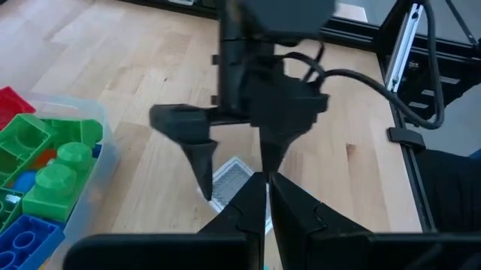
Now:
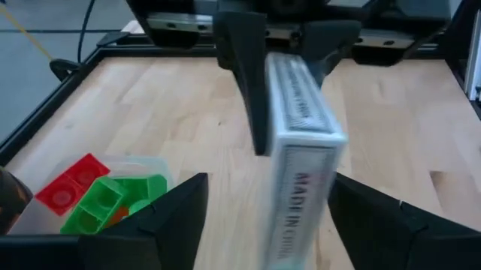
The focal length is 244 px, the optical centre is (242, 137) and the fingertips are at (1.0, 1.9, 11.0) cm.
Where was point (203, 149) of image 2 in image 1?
[146, 103]
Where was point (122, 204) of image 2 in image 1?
[49, 145]
